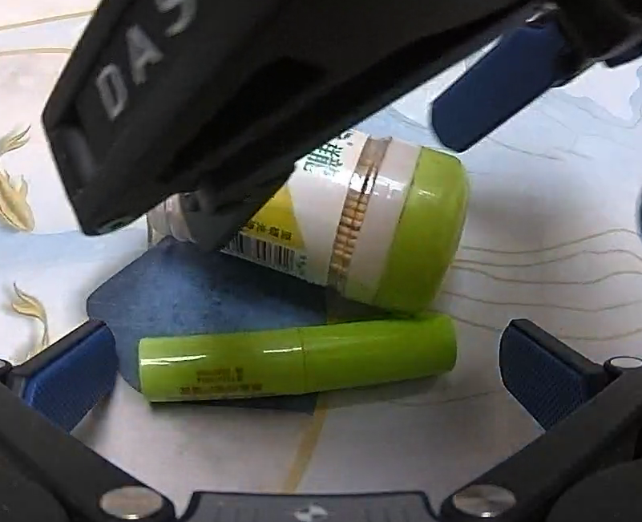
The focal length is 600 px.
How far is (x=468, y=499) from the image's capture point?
64 millimetres

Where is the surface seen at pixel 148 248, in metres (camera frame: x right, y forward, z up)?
(-0.053, 0.179, 0.003)

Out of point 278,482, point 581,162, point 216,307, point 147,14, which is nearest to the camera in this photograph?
point 147,14

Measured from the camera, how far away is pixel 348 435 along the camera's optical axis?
151 millimetres

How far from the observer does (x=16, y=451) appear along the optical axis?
0.07 m

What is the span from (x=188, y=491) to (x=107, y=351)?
0.130 ft

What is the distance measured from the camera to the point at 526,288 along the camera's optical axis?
0.18 metres

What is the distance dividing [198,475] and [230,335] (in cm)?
3.7

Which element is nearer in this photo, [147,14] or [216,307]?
[147,14]

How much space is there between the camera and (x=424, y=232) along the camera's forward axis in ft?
0.47

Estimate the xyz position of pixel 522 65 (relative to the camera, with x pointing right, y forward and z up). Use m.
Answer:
(0.051, 0.140, 0.048)

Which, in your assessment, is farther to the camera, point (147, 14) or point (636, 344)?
point (636, 344)

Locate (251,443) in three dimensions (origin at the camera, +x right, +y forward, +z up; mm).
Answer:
(-17, 147, -47)

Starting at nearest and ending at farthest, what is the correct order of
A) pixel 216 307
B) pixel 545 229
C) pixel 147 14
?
pixel 147 14
pixel 216 307
pixel 545 229

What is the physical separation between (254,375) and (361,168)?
56 millimetres

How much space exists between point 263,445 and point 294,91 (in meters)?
0.11

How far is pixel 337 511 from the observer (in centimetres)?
6.3

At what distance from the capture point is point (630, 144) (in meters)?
0.23

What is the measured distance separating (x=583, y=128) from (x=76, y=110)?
0.22 meters

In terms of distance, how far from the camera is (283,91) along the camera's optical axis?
2.54 inches

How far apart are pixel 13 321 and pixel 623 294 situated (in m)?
0.19

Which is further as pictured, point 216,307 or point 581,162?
point 581,162

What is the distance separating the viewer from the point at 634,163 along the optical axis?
0.22m
